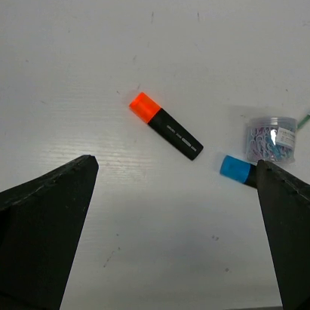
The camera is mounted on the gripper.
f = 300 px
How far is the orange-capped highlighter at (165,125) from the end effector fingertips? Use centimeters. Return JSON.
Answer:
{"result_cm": 21.3}
